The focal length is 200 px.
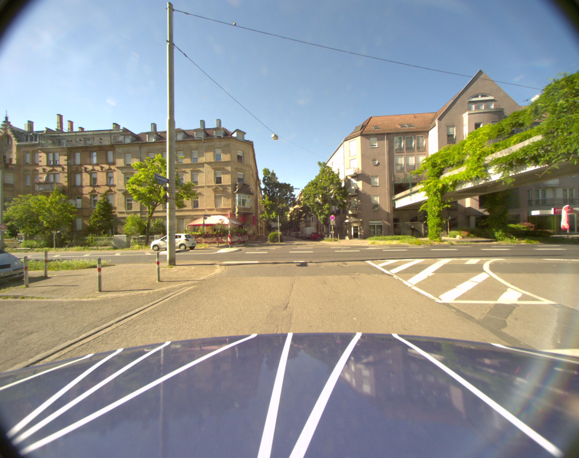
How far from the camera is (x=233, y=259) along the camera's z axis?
1107 centimetres

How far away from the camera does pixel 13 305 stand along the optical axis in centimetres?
511

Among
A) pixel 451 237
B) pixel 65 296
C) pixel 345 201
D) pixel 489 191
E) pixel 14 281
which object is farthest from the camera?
pixel 345 201

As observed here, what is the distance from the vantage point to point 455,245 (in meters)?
18.1

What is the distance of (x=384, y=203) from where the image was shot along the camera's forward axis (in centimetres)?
2918

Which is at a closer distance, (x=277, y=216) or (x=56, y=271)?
(x=56, y=271)

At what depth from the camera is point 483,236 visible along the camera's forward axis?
2285 centimetres

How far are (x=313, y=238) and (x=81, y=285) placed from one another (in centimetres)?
3041

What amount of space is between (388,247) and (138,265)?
54.1 feet

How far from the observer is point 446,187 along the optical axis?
711 inches

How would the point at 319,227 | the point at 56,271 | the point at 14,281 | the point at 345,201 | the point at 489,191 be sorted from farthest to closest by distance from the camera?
the point at 319,227 → the point at 345,201 → the point at 489,191 → the point at 56,271 → the point at 14,281

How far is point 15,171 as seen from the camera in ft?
109

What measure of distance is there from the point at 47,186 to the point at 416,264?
50.0 meters

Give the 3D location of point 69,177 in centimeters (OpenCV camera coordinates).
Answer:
(-3571, -863, 3288)

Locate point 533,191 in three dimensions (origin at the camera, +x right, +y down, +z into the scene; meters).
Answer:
(32.92, -5.43, 27.60)

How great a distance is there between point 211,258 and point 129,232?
2264cm

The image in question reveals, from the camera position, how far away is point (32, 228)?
26956 millimetres

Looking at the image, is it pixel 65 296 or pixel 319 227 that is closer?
pixel 65 296

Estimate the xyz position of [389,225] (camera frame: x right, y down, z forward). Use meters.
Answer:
(14.22, -0.85, 29.14)

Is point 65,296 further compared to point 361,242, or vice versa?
point 361,242

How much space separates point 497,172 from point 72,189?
5284 centimetres

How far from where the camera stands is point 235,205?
31203 mm

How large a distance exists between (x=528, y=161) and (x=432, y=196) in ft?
26.1
